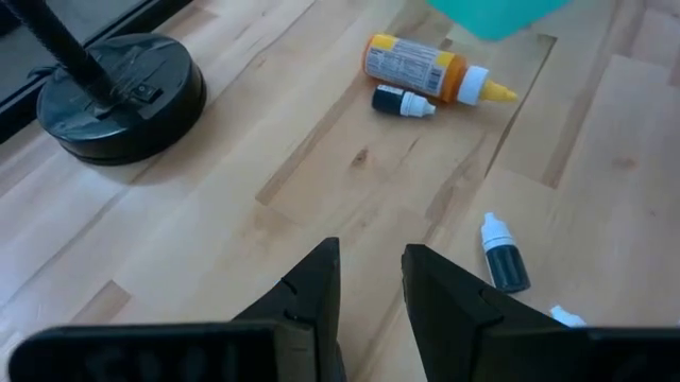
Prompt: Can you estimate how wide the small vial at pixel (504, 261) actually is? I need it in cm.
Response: 1.8 centimetres.

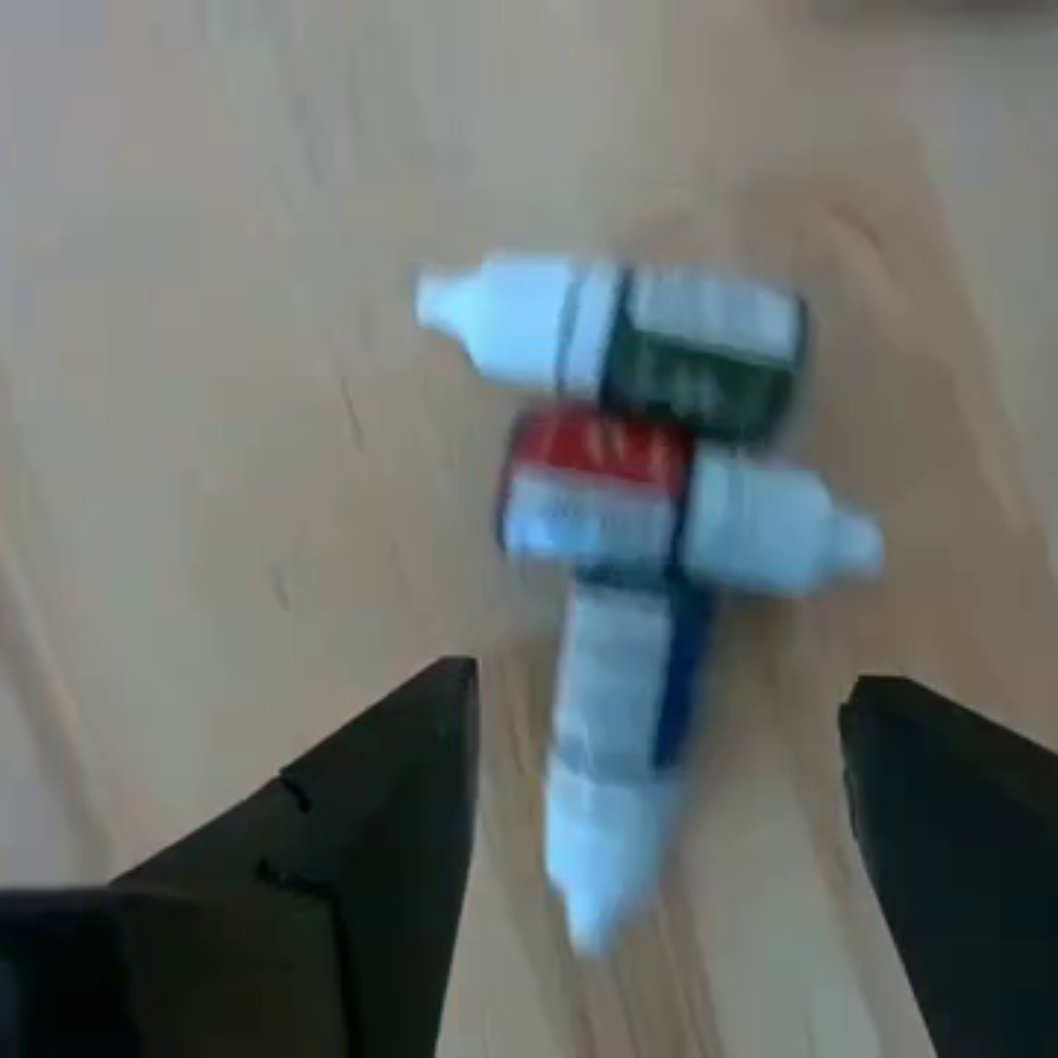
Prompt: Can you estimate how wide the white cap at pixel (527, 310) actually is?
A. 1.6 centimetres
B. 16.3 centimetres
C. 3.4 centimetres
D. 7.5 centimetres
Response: A.

